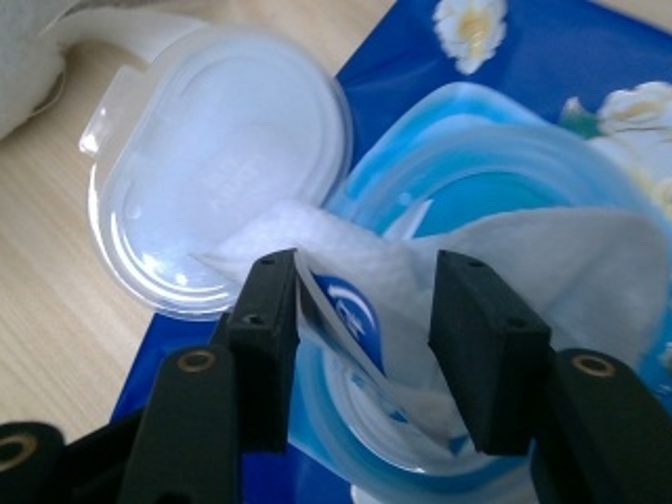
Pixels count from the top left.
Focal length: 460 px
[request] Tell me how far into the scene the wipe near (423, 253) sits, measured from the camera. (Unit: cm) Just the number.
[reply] 10.8
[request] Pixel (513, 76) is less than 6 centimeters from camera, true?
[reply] No
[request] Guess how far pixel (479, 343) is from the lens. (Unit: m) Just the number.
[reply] 0.077
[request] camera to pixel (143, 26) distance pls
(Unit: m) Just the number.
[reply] 0.200
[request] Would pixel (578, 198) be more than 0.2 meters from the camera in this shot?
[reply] No
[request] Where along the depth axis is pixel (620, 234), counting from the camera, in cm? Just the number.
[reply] 10.5
